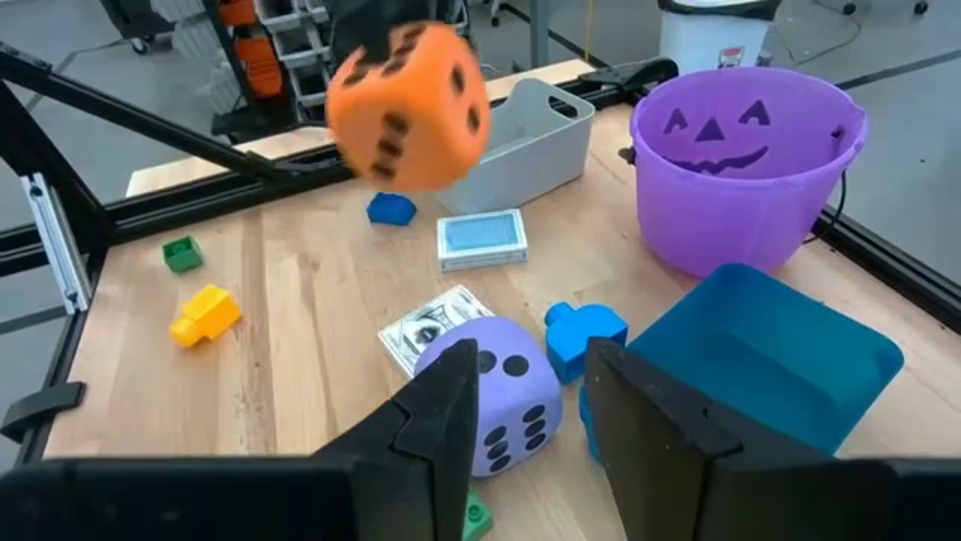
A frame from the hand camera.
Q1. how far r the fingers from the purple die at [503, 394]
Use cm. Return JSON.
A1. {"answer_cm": 19.9}

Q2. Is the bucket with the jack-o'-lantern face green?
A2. No, the bucket with the jack-o'-lantern face is purple.

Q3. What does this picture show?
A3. It shows a wooden tabletop with big foam-like dice, toy blocks and several containers, seen past the dark fingers of my gripper.

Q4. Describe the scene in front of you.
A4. My dark gripper fingers are over a light wooden table with two large dice, one purple and one orange, the orange one appearing raised above the table. Around them are colorful blocks, a card box with a blue face, a stack of paper printed like money, a teal bin, a grey basket and a purple bucket with a jack-o'-lantern face. Black metal rails frame the table, and the floor of a workspace is visible beyond it.

